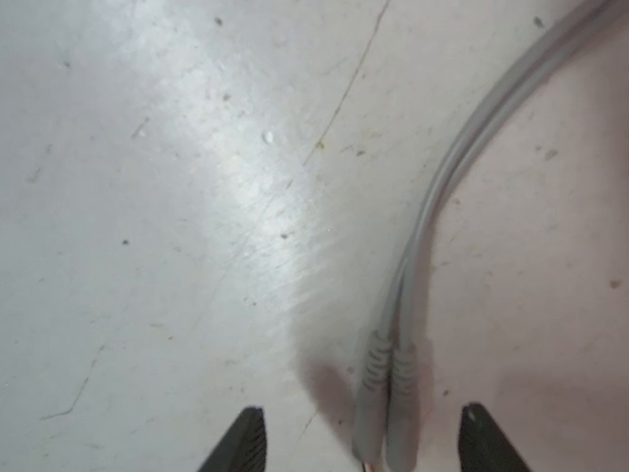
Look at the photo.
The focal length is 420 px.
| the point at (x=28, y=425) or the point at (x=58, y=83) in front | The point at (x=58, y=83). |
| range to the grey plugs located at (x=386, y=419) | 12 cm. |
| the point at (x=347, y=75) depth (from camera) | 9 cm. |
| which nearer the point at (x=488, y=77) or the point at (x=260, y=268) | The point at (x=488, y=77). |
| 3D dist the point at (x=58, y=83) to the grey plugs located at (x=386, y=419) | 11 cm. |
